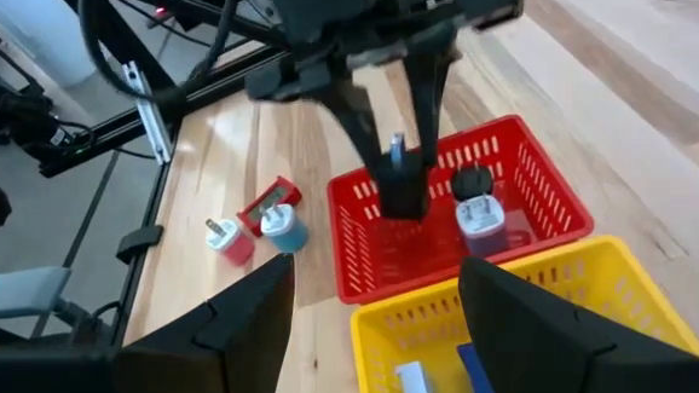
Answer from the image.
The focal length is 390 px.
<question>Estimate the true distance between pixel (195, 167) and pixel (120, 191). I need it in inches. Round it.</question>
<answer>83 inches.</answer>
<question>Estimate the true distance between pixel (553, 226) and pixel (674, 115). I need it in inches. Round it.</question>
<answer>6 inches.</answer>
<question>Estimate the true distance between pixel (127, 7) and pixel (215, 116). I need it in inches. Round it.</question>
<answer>8 inches.</answer>
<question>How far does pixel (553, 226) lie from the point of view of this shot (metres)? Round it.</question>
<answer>0.26 metres.</answer>
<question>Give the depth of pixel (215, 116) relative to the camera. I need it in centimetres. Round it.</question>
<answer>59 centimetres.</answer>
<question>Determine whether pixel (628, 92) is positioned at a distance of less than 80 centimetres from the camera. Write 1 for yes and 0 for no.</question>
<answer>1</answer>
